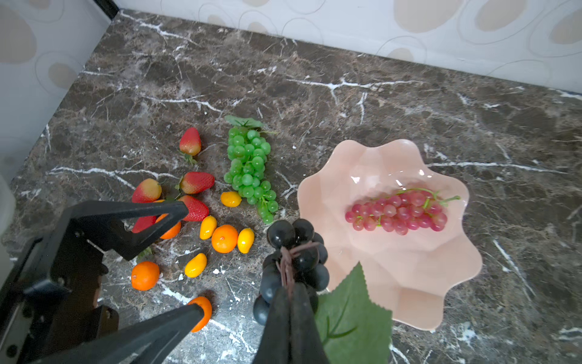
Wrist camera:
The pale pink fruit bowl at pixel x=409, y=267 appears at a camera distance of 309mm.
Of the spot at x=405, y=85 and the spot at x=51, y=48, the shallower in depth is the spot at x=405, y=85.
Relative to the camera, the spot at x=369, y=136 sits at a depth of 394mm.
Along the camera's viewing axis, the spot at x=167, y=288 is 352mm out.
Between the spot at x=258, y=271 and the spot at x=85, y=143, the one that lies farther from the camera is the spot at x=85, y=143.
